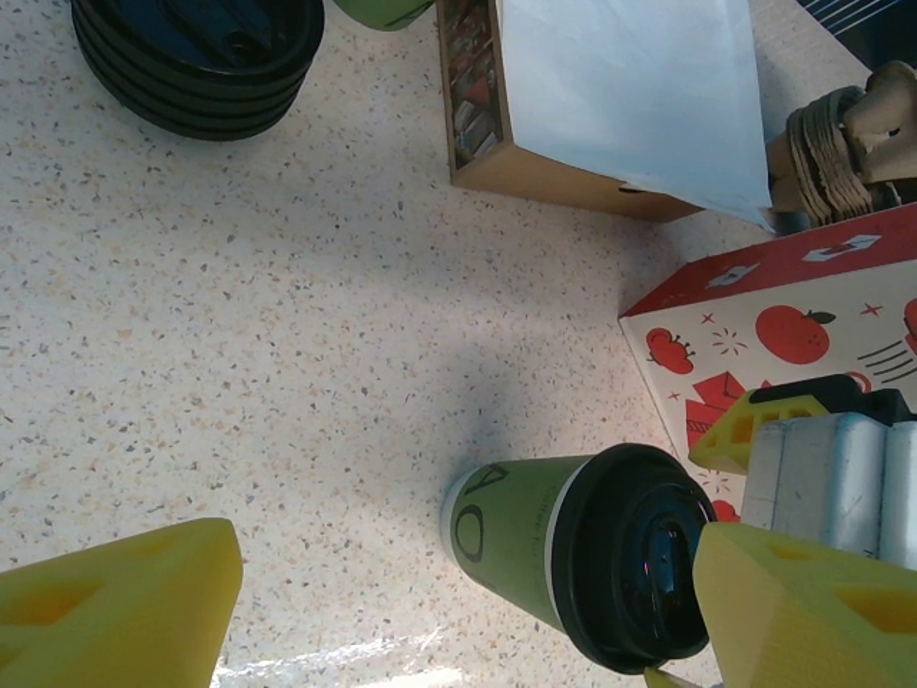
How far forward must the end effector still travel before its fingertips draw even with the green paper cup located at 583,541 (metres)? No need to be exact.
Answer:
around 0.08 m
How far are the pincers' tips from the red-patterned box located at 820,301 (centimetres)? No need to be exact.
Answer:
around 29 cm
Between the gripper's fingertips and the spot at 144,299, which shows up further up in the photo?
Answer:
the spot at 144,299
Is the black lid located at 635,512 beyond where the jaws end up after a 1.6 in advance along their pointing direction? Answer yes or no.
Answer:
yes
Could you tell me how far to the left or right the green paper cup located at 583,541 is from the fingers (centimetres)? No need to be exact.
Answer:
4 cm to the right
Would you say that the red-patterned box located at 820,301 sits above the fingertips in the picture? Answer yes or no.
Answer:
yes
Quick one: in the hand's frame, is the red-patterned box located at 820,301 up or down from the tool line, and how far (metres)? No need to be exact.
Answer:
0.04 m down
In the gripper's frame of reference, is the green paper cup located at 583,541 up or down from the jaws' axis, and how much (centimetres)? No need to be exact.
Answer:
9 cm down
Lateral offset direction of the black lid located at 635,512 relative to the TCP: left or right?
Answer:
right
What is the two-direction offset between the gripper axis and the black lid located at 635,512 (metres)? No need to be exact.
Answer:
0.06 m to the right; 0.08 m down
